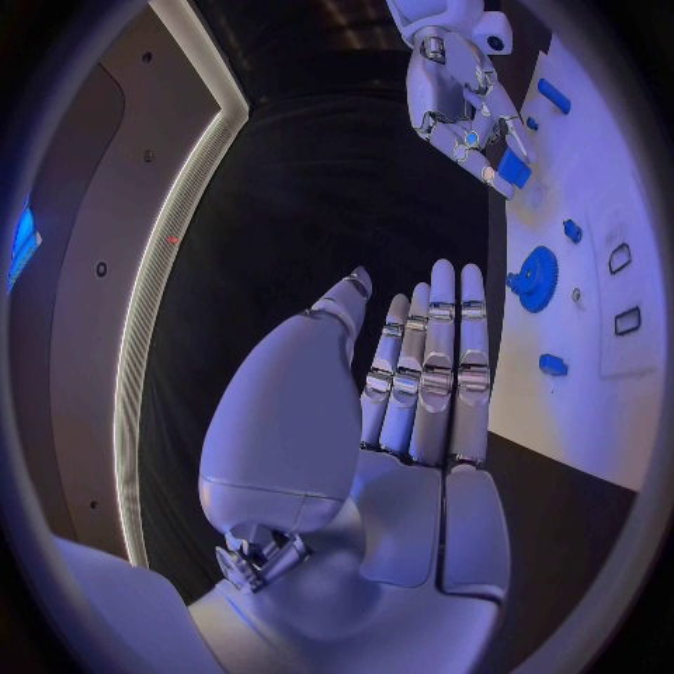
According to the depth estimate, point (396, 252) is 57.3 cm from the camera.
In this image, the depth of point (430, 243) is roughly 54.7 cm.
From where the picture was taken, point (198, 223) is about 94.8 cm away.
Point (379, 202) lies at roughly 61.4 cm from the camera.
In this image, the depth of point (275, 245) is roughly 70.8 cm.
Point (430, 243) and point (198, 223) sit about 131.9 cm from each other.
